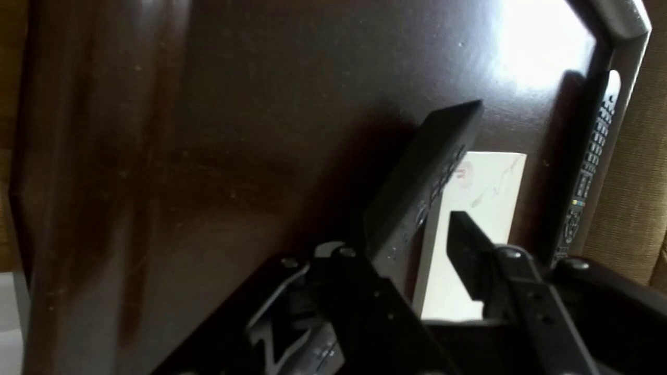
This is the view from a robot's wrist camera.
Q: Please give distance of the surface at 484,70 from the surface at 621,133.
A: roughly 42.4 cm
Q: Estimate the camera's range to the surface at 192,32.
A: Its depth is about 13.1 cm.
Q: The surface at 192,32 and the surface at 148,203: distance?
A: Close to 6.1 cm.
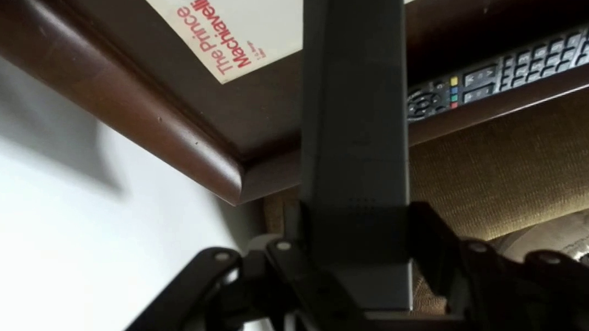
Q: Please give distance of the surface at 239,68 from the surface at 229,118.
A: roughly 6.2 cm
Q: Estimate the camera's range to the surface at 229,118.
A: Its depth is about 33.0 cm.
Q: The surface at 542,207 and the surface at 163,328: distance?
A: Close to 54.0 cm.
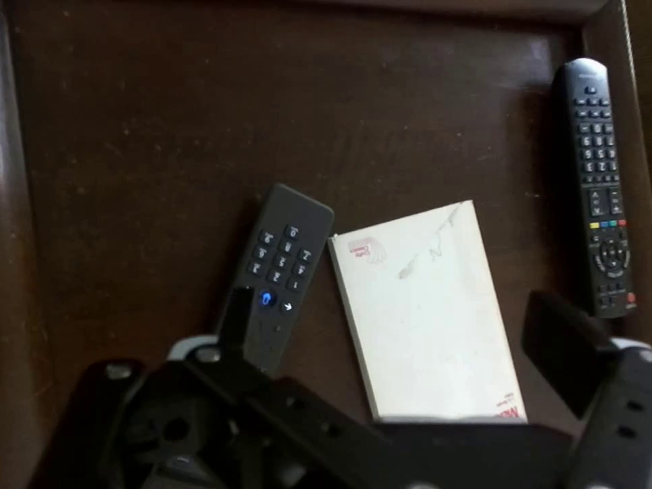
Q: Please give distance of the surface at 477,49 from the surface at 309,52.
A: roughly 14.6 cm
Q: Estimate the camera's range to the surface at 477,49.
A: Its depth is about 40.0 cm.
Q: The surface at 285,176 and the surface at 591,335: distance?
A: Close to 22.5 cm.
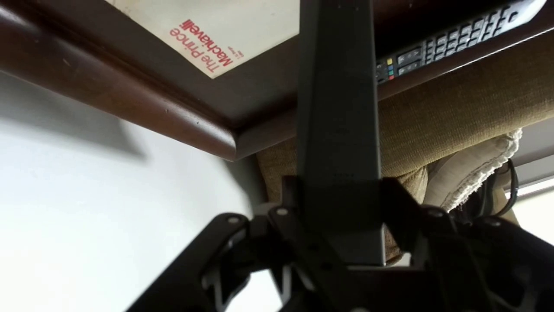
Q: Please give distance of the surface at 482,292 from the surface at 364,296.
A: roughly 2.9 cm
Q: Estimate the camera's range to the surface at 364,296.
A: Its depth is about 7.5 cm.
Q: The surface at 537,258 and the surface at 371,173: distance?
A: Close to 7.1 cm.
